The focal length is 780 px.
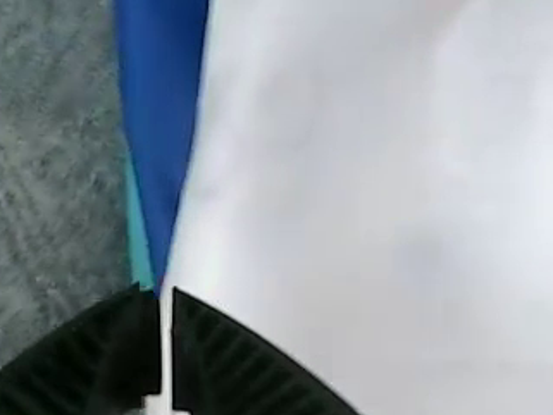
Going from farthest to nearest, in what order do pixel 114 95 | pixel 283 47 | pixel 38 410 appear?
pixel 114 95 > pixel 283 47 > pixel 38 410

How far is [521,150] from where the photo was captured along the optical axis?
0.199 meters

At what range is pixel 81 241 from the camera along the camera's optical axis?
0.790 ft

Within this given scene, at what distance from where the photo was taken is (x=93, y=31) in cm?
22.7

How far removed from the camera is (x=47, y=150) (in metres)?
0.233

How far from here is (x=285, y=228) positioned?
0.187 m

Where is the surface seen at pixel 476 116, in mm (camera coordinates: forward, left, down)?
(198, -49, -22)

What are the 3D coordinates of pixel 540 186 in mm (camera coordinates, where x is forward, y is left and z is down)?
(199, -65, -5)

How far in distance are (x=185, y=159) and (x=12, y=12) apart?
0.068 metres

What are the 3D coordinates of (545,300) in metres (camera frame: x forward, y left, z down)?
(0.201, -0.066, 0.023)

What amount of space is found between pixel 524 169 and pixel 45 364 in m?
0.134

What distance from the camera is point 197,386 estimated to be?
112 millimetres

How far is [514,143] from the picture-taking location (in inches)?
7.82

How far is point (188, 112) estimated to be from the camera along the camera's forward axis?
21.1 cm

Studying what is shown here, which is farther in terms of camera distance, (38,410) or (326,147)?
(326,147)

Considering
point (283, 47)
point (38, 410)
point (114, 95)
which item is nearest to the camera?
point (38, 410)

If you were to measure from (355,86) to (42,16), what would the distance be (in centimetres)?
9.7

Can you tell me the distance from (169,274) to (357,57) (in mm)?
69

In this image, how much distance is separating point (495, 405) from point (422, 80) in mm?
83

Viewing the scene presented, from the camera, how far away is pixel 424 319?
0.199 metres

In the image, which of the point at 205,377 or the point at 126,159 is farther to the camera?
the point at 126,159

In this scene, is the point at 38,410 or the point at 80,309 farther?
the point at 80,309
